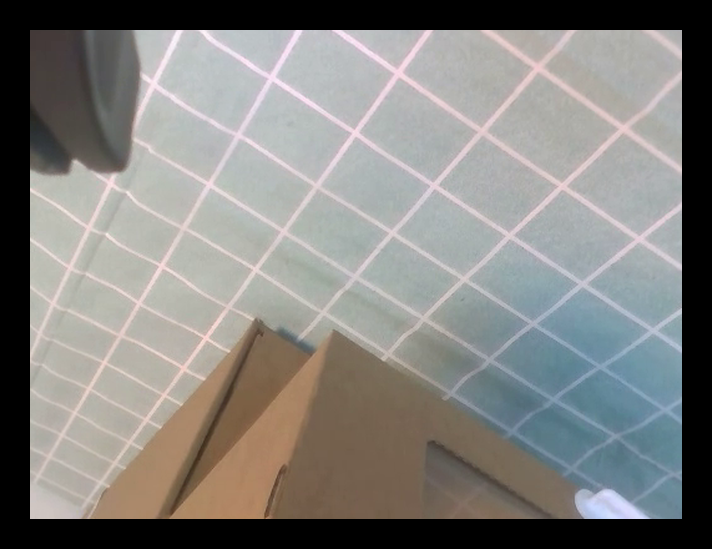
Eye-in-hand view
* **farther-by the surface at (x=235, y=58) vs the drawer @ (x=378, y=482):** 0.117 meters
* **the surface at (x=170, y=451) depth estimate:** 0.449 meters
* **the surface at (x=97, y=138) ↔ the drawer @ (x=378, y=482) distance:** 0.167 meters
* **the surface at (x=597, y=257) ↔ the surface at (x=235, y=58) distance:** 0.203 meters
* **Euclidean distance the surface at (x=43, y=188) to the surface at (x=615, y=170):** 0.312 meters
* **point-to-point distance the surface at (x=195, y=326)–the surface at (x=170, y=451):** 0.081 meters
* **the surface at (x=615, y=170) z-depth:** 0.347 meters
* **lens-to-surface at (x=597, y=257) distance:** 0.381 meters
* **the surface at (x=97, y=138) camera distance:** 0.098 meters
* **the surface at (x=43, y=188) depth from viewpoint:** 0.438 meters
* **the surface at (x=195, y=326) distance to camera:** 0.488 meters
